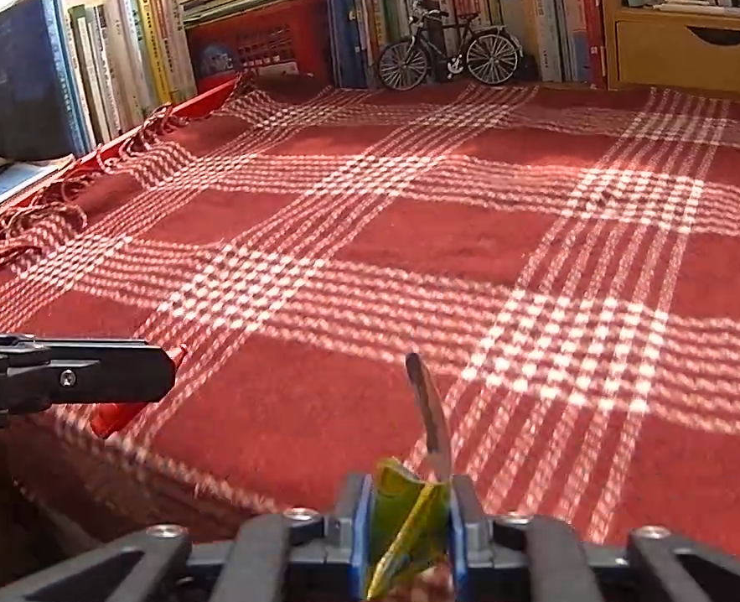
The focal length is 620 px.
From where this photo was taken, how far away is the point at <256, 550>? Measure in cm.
Roughly 8 cm.
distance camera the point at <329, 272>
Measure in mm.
Roughly 377 mm.
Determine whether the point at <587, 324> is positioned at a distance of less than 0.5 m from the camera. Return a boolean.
True
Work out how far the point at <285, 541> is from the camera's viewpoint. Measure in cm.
Roughly 9 cm.
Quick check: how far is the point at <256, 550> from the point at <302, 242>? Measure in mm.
Roughly 343 mm.
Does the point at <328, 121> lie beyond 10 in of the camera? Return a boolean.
True
